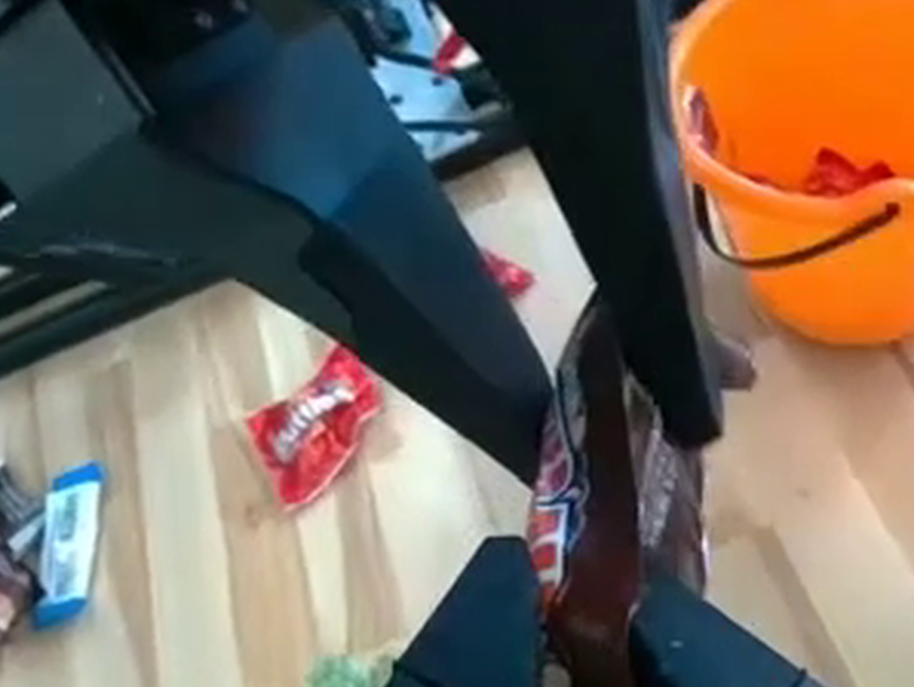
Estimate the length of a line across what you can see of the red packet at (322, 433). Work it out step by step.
True size ~ 4.8 cm
Endpoints: (291, 394), (344, 461)
Apparent size = sqrt((344 - 291)**2 + (461 - 394)**2) = 85 px
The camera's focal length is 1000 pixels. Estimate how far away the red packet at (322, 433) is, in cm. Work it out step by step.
Distance = focal length * true size / apparent size = 1000 * 4.8 / 85 = 56.5 cm
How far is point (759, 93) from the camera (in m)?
0.482
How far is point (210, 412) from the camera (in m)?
0.585
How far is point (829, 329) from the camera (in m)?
0.467
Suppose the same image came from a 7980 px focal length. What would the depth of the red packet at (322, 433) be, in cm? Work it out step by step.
Distance = focal length * true size / apparent size = 7980 * 4.8 / 85 = 450.6 cm
